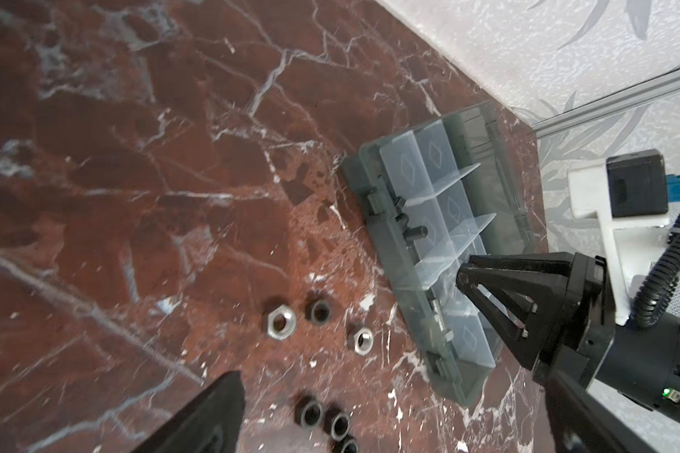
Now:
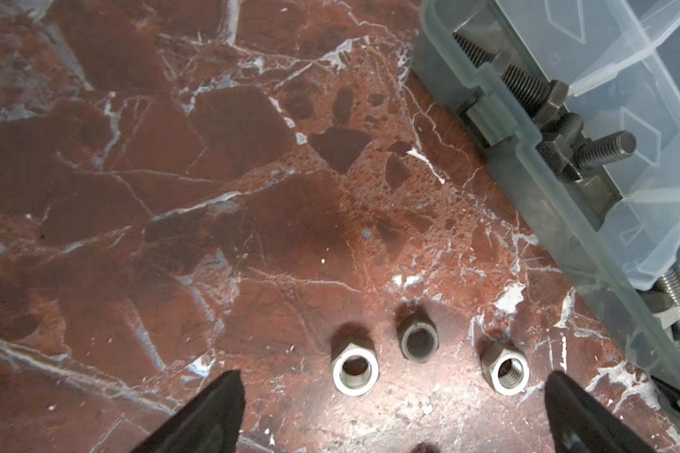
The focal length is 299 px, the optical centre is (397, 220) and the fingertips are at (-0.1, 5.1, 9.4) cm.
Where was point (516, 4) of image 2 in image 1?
[389, 160]
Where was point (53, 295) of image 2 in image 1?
[62, 221]
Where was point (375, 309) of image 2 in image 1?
[295, 290]
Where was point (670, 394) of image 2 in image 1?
[433, 362]
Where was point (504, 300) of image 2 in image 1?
[363, 302]
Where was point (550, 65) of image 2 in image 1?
[399, 189]
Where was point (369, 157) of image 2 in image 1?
[310, 202]
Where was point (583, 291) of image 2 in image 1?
[401, 305]
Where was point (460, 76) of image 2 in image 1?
[370, 179]
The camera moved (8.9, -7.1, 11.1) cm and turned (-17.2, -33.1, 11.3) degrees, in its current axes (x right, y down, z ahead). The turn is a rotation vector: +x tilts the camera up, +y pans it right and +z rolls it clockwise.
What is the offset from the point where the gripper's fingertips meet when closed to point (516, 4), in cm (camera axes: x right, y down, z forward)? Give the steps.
Match in image 1: (389, 160)
Lens distortion: small
Corrected for the turn = (389, 160) rotated by (17.2, 33.1, -11.3) degrees = (565, 18)
Parallax in x = 565 - 516 = 49 px
Pixels from centre = 565 - 397 = 168 px
Depth = (focal length * move right - pixels from centre * move ahead) / parallax = (299 * 8.9 - 168 * 11.1) / 49 = (2661.1 - 1864.8) / 49 = 796.3 / 49 = 16.3 cm
Right of the camera ~ 6.5 cm
Down from the camera ~ -11.0 cm
From the fingertips = (right, down, depth) - fingertips = (6.5, -11.0, 16.3) - (-0.1, 5.1, 9.4) = (6.6, -16.1, 6.9) cm
Between the fingers? no
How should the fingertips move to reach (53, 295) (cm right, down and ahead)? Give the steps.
Match in image 1: (62, 221)
Lens distortion: small
Corrected for the turn = (62, 221) rotated by (17.2, 33.1, -11.3) degrees = (310, 174)
Parallax in x = 310 - 53 = 257 px
Pixels from centre = 310 - 397 = -87 px
Depth = (focal length * move right - pixels from centre * move ahead) / parallax = (299 * 8.9 - (-87) * 11.1) / 257 = (2661.1 - (-965.7)) / 257 = 3626.8 / 257 = 14.1 cm
Right of the camera ~ -16.3 cm
Down from the camera ~ 3.3 cm
From the fingertips = (right, down, depth) - fingertips = (-16.3, 3.3, 14.1) - (-0.1, 5.1, 9.4) = (-16.2, -1.8, 4.7) cm
Between the fingers? no
